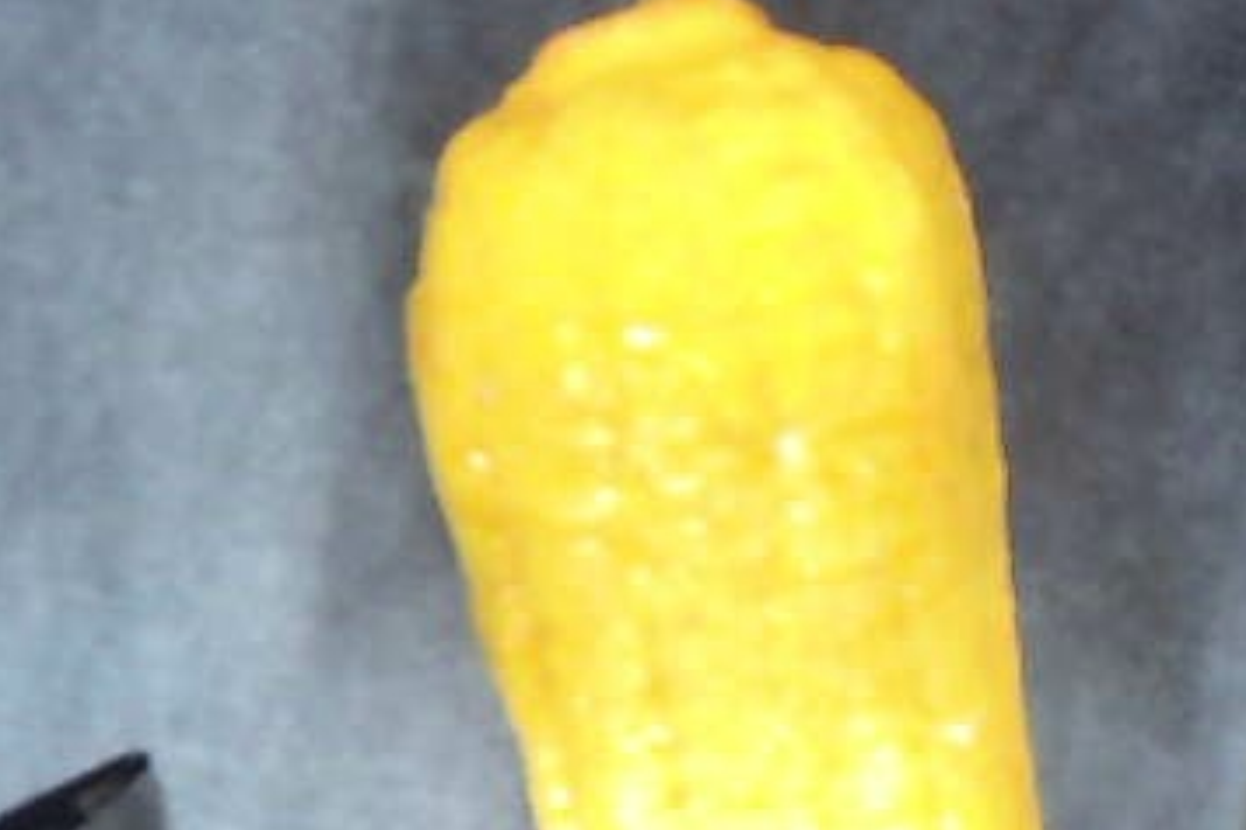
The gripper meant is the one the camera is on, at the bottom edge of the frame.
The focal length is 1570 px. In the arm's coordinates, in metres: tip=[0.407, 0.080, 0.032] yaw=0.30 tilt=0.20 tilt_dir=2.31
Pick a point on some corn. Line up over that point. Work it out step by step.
Corn: pixel (761, 712)
Where the gripper would land: (733, 800)
Offset right in the picture ≈ 0.003 m
Offset up in the picture ≈ 0.015 m
Picture right, in the arm's axes = (cos(yaw), sin(yaw)) = (cos(0.30), sin(0.30)) = (0.955, 0.296)
Picture up, in the arm's axes = (-sin(yaw), cos(yaw)) = (-0.296, 0.955)
Move = offset right × picture right + offset up × picture up = 0.003 × (0.955, 0.296) + 0.015 × (-0.296, 0.955) = (-0.002, 0.015) m
Goal = tip + move = (0.407, 0.080) + (-0.002, 0.015) = (0.405, 0.095) m
Length of the move = √((-0.002)² + 0.015²) = 0.015 m
Lined up already (within 0.02 m)? 0.015 < 0.02, so yes
